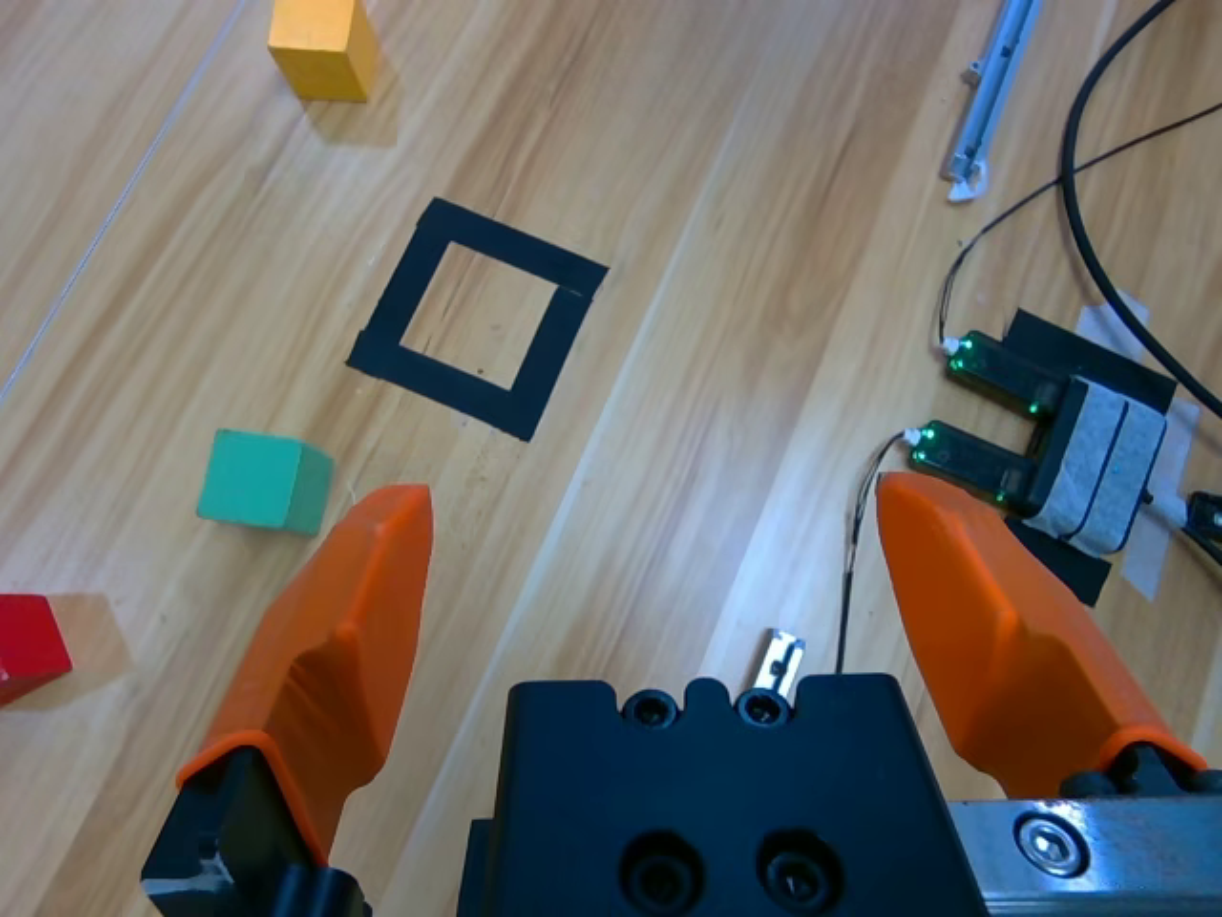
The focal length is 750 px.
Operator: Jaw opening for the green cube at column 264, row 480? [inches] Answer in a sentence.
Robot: A grasp on the green cube at column 264, row 480 requires a jaw opening of about 2.2 inches.
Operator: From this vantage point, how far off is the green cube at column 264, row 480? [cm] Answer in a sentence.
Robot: The depth of the green cube at column 264, row 480 is 33.0 centimeters.
